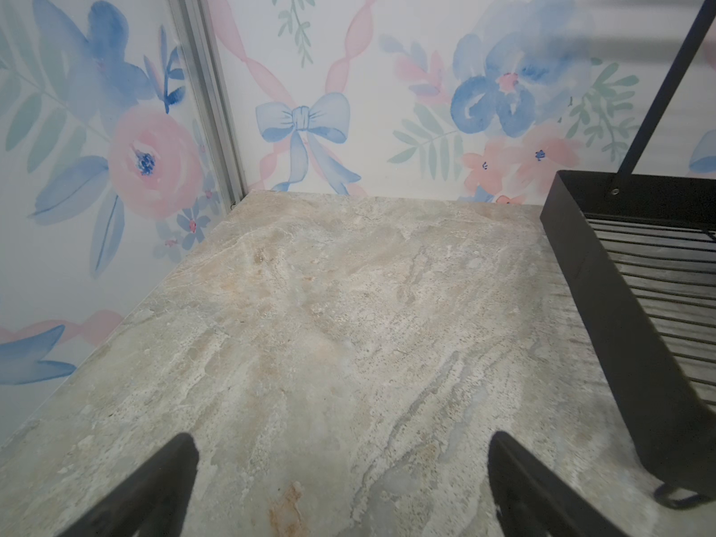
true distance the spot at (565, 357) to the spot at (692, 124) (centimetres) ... 35.4
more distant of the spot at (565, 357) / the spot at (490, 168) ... spot at (490, 168)
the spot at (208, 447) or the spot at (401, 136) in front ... spot at (208, 447)
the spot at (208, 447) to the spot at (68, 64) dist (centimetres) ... 32.4
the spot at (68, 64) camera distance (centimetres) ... 25.4
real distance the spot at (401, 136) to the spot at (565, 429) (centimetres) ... 36.6
